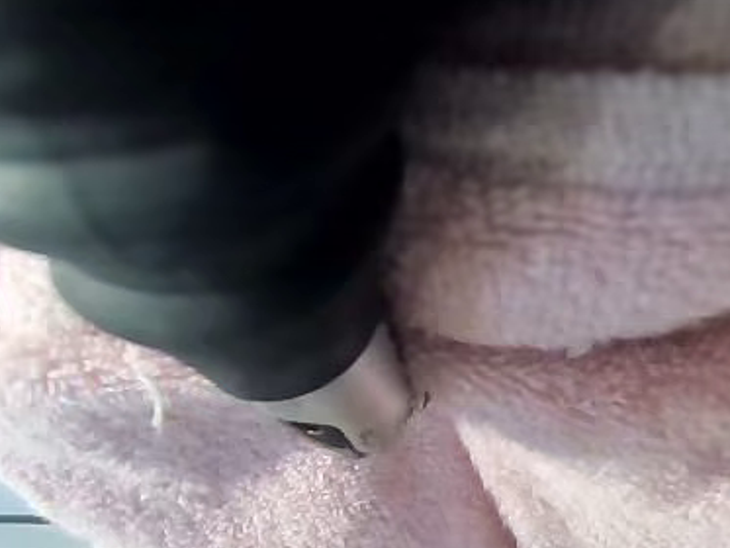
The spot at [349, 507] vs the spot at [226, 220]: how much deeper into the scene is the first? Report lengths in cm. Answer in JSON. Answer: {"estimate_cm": 3.9}
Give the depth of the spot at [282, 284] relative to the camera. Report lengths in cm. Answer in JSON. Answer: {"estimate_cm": 8.3}
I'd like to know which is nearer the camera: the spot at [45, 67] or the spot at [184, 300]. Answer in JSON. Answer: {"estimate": "spot at [45, 67]"}
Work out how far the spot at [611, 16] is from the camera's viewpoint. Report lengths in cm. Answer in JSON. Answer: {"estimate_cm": 8.1}
